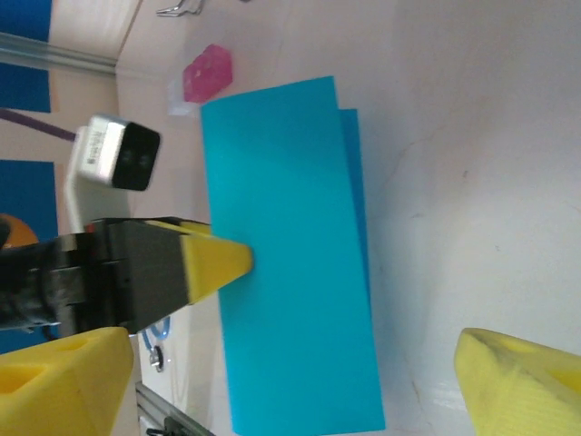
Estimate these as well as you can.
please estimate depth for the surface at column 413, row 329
21.7 cm.
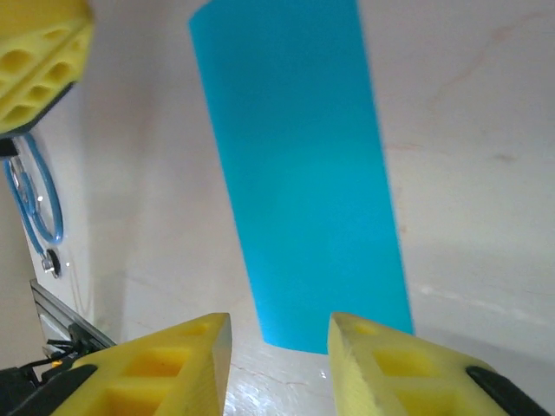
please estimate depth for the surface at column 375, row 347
7.1 cm.
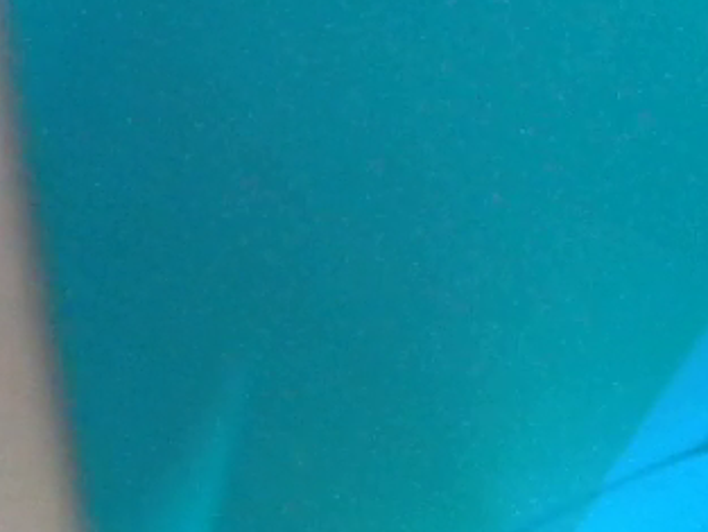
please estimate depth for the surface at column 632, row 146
8.5 cm.
